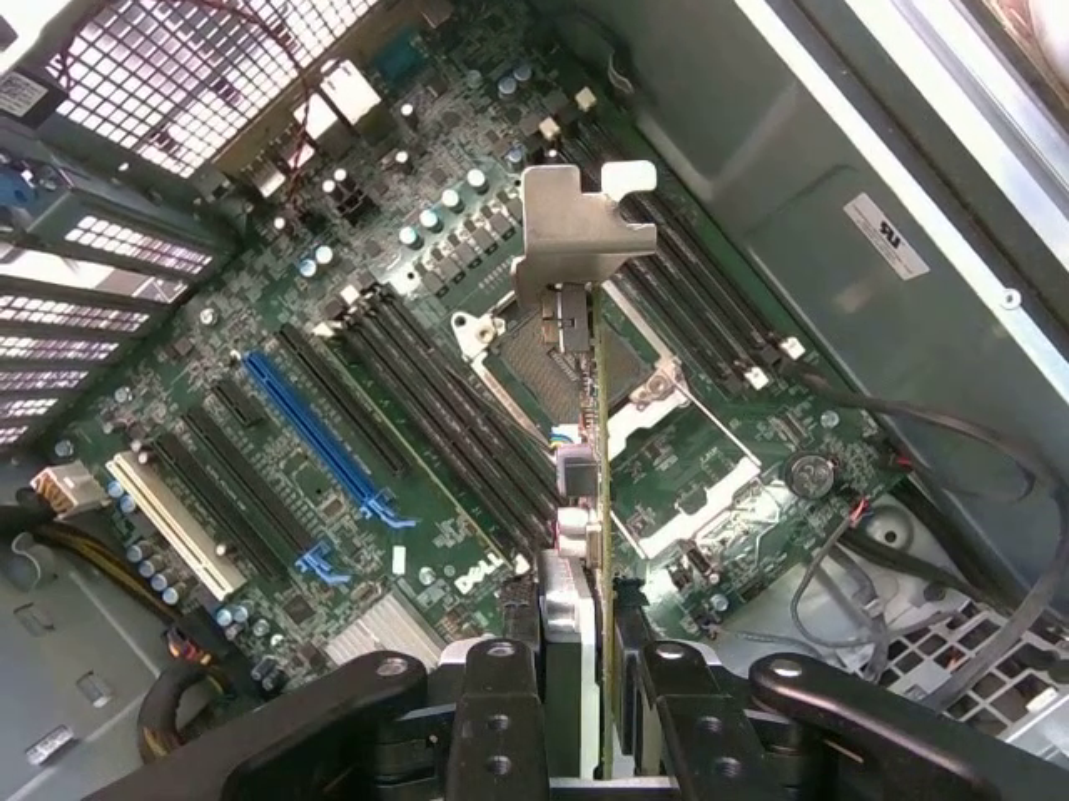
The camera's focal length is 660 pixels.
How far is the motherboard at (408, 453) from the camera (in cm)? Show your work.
Actual span ≈ 30.8 cm
Edge pixels: (210, 615), (704, 212)
Apparent span = √((704 − 210)² + (615 − 212)²) = 638 px
Depth = focal length × actual span ÷ apparent span = 660 × 30.8 ÷ 638 = 31.9 cm
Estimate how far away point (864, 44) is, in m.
0.153
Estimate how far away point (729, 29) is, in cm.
19.1
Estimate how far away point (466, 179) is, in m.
0.307
